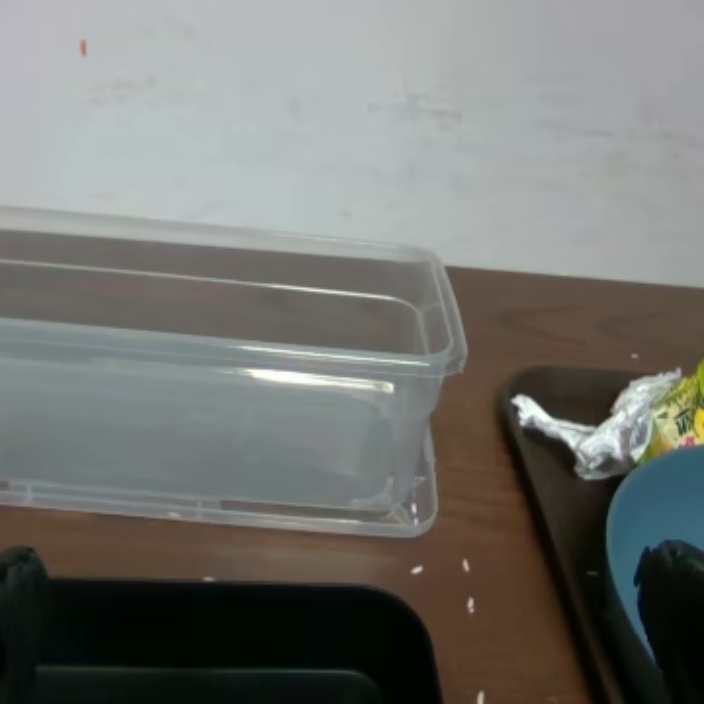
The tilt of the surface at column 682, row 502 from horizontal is 62°.
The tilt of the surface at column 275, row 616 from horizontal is 84°.
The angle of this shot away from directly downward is 58°.
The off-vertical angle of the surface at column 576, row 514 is 86°.
